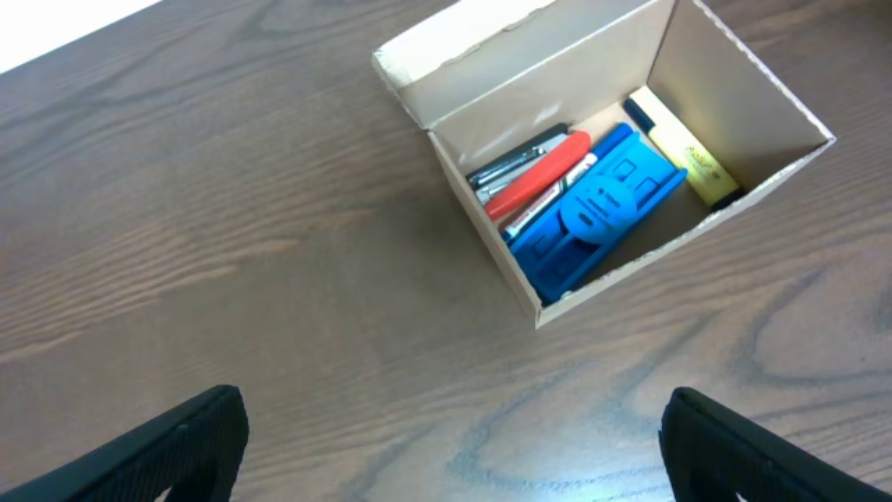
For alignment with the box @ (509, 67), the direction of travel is right.
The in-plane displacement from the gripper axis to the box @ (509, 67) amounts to 3.8 cm right and 5.1 cm up.
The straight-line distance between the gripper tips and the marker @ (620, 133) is 32.4 cm.
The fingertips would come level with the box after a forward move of 23.5 cm.
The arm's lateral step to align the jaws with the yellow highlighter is 18.2 cm right.
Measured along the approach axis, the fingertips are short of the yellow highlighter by 27.4 cm.
